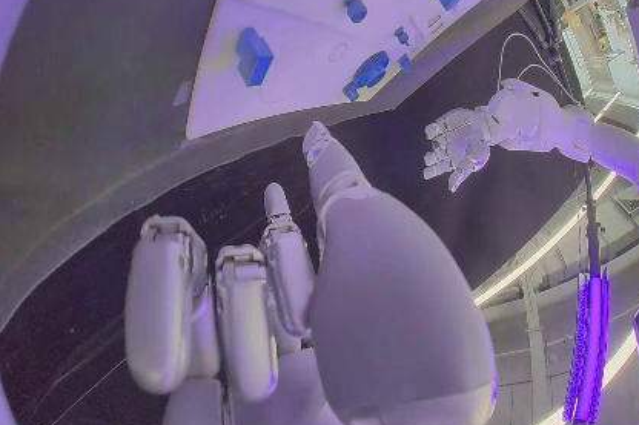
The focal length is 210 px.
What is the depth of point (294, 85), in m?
0.198
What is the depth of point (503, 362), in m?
1.884
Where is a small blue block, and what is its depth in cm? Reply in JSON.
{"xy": [254, 51], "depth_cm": 9.9}
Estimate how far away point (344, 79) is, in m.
0.265
